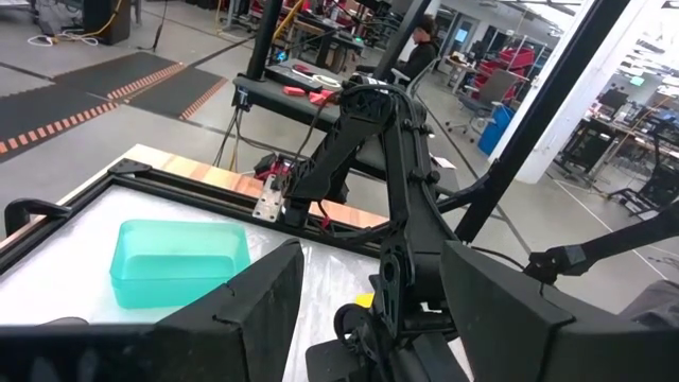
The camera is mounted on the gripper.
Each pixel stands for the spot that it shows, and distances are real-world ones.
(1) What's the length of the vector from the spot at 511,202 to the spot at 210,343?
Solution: 4.05 m.
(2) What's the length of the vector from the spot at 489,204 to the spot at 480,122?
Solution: 5.02 m.
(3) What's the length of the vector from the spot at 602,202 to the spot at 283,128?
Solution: 4.53 m.
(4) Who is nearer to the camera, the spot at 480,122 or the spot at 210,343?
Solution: The spot at 210,343.
